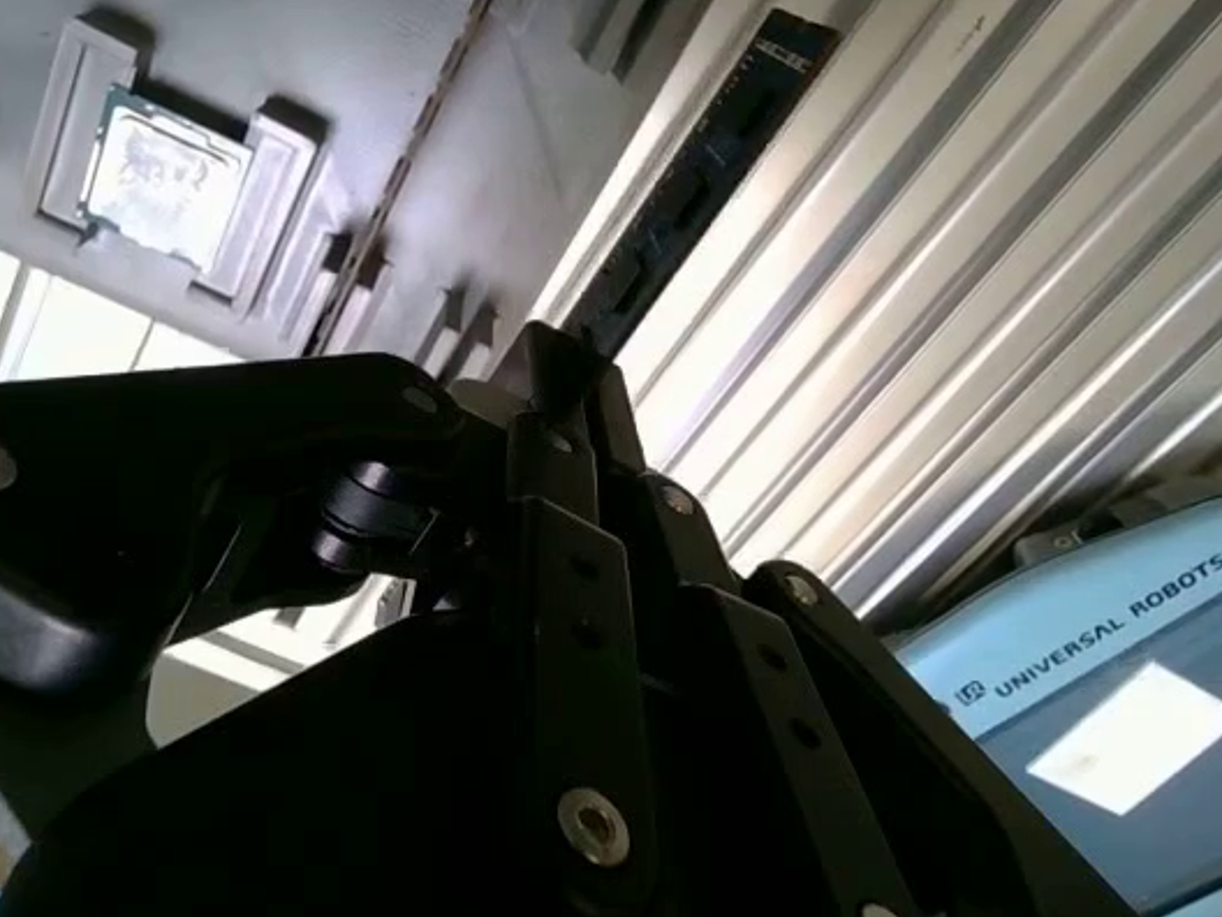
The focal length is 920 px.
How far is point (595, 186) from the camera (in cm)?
25.0
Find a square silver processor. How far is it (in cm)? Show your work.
Location: (163, 188)
Opposite edges: (96, 152), (231, 212)
Size in the image = sqrt((231 - 96)**2 + (212 - 152)**2) = 148 px
Physical size ~ 3.6 cm
Depth = focal length * physical size / size in the image = 920 * 3.6 / 148 = 22.4 cm
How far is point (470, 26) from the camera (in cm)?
22.5
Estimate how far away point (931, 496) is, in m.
0.308
